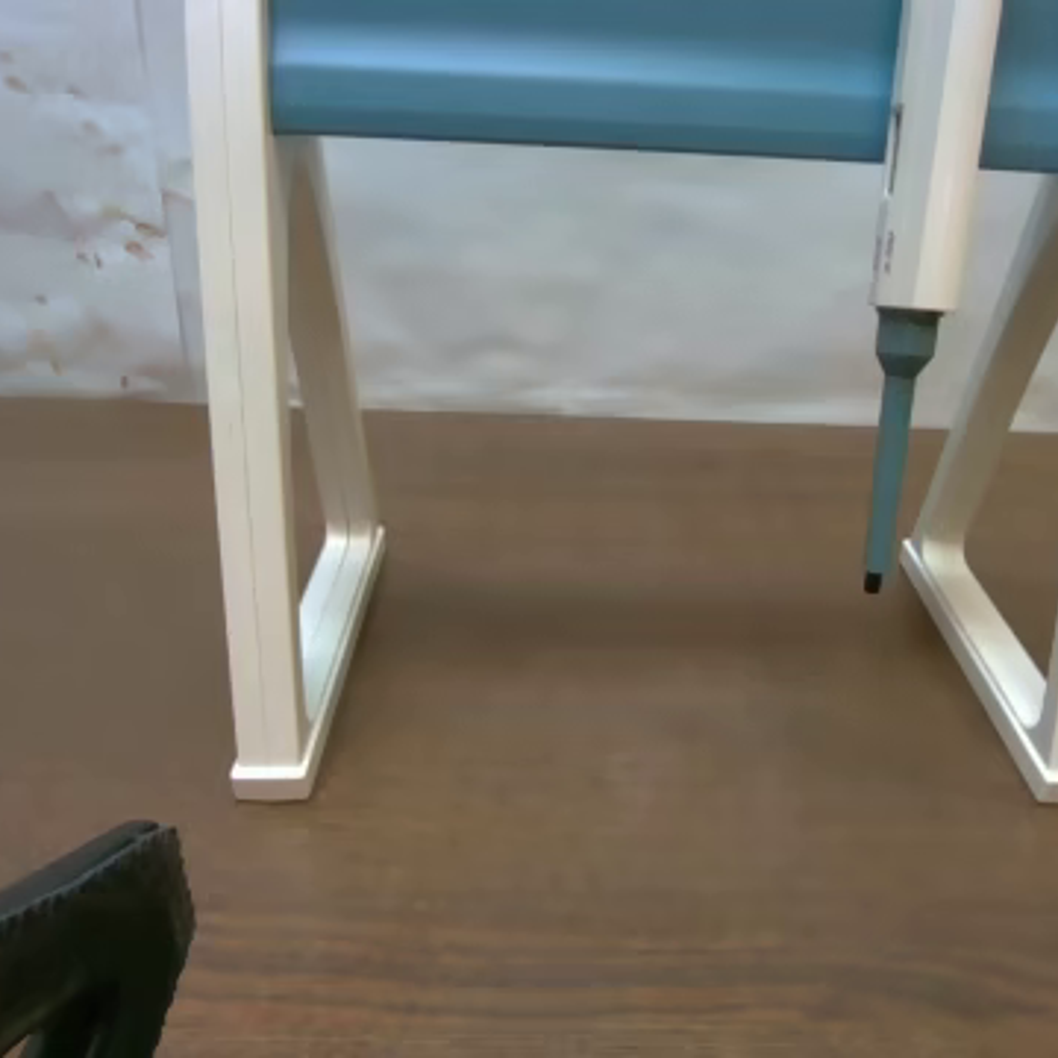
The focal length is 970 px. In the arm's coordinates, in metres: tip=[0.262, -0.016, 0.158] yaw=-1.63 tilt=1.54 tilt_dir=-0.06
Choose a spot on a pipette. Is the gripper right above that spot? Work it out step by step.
Pipette: pixel (924, 177)
Spot straight below the gripper: below the picture
Offset right in the picture ≈ 0.073 m
Offset up in the picture ≈ 0.210 m
Picture right, in the arm's axes = (cos(yaw), sin(yaw)) = (cos(-1.63), sin(-1.63)) = (-0.059, -0.998)
Picture up, in the arm's axes = (-sin(yaw), cos(yaw)) = (0.998, -0.059)
Move = offset right × picture right + offset up × picture up = 0.073 × (-0.059, -0.998) + 0.210 × (0.998, -0.059) = (0.205, -0.085) m
Goal = tip + move = (0.262, -0.016) + (0.205, -0.085) = (0.467, -0.101) m
Length of the move = √(0.205² + (-0.085)²) = 0.222 m
Lined up (within 0.02 m)? 0.222 ≥ 0.02, so no
